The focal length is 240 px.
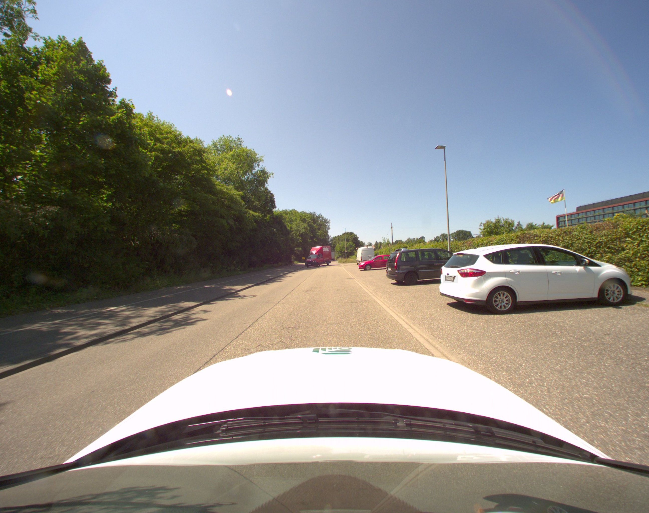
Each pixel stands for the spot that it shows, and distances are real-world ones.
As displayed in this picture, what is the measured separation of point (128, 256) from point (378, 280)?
47.6 feet

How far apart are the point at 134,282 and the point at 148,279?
8.77ft

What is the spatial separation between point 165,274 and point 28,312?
9302 millimetres

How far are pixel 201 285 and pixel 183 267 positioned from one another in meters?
3.59

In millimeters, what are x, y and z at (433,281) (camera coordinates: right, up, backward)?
(5222, -1325, -12121)

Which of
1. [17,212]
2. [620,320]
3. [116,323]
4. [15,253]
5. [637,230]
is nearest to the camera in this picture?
[620,320]

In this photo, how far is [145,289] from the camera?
41.0 feet

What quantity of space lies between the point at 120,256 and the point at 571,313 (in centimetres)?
1881

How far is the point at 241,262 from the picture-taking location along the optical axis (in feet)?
87.4

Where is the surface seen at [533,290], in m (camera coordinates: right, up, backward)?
(4.84, -0.84, -5.75)

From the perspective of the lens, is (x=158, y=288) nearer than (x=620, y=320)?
No

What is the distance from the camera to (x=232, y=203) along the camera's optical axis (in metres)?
25.7

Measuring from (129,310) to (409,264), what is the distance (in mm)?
11274

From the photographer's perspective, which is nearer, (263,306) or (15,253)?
(263,306)

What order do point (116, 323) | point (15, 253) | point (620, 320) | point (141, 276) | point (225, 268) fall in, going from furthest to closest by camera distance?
point (225, 268)
point (141, 276)
point (15, 253)
point (116, 323)
point (620, 320)

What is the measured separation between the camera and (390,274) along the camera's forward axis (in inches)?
487

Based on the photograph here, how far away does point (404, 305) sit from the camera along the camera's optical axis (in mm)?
7185

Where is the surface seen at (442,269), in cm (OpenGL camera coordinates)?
(320, -39, -687)

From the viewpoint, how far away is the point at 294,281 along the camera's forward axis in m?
15.9

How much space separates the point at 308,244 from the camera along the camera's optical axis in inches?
3032

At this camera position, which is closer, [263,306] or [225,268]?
[263,306]

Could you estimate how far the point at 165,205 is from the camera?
43.3ft

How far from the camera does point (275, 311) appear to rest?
7.08m
